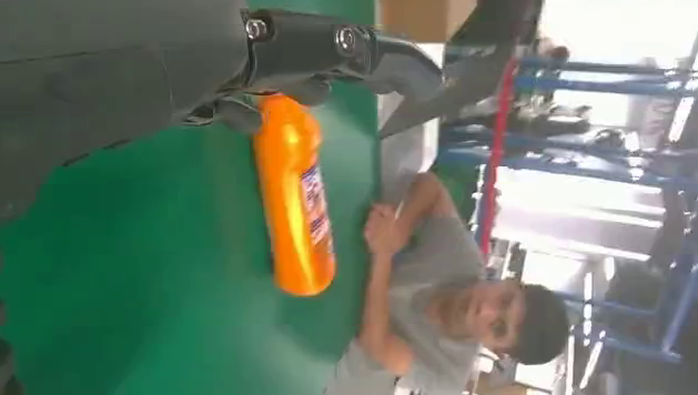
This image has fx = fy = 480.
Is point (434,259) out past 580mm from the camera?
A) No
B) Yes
B)
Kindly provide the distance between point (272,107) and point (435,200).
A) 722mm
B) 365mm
A)
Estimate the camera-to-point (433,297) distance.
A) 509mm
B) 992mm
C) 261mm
B)
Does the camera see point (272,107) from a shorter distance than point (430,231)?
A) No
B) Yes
B)
